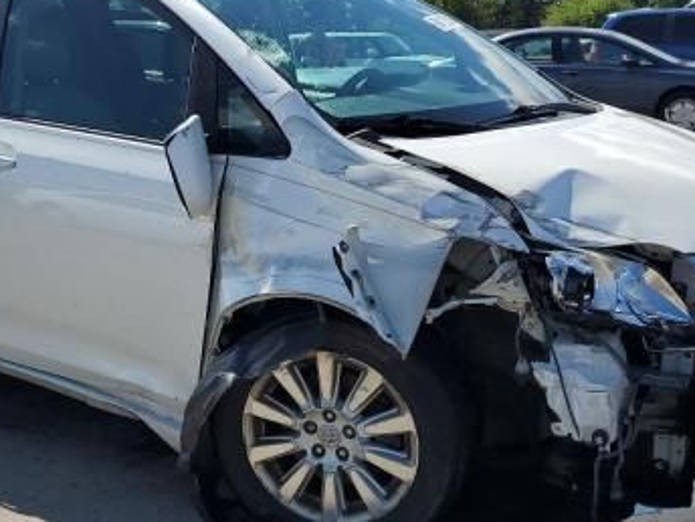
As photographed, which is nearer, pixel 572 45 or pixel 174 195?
pixel 174 195

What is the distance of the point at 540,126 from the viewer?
3804 mm

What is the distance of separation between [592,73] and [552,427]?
1231 centimetres

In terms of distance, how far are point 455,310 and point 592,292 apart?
429 millimetres

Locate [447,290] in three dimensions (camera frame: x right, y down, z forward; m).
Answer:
(0.28, 0.08, 3.17)

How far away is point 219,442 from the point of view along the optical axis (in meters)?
3.47

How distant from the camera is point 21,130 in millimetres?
3805

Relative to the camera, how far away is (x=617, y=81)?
14.7 meters

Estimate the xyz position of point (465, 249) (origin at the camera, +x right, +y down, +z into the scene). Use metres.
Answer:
(0.33, -0.03, 3.14)

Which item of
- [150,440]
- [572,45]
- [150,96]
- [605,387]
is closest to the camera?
[605,387]

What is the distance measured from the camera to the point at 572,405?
3.01 m

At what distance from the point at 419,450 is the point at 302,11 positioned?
171 centimetres

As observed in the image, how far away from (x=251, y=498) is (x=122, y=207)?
1.02m

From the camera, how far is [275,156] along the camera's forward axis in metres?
3.32

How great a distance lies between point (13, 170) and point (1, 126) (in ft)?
0.69

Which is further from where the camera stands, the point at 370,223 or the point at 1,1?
the point at 1,1

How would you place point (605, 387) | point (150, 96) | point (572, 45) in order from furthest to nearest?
point (572, 45)
point (150, 96)
point (605, 387)

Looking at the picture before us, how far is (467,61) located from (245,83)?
3.86 ft

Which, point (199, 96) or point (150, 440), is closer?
point (199, 96)

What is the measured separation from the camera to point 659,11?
17225mm

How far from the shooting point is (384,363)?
3158 millimetres

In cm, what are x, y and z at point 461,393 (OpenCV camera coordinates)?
(32, 37, 315)

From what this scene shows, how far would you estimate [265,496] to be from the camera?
3.43 metres
